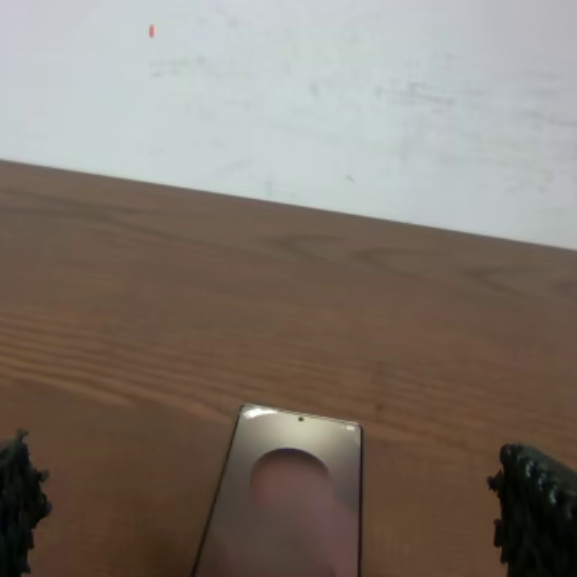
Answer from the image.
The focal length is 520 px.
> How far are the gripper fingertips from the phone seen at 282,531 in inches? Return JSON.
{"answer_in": 7.5}
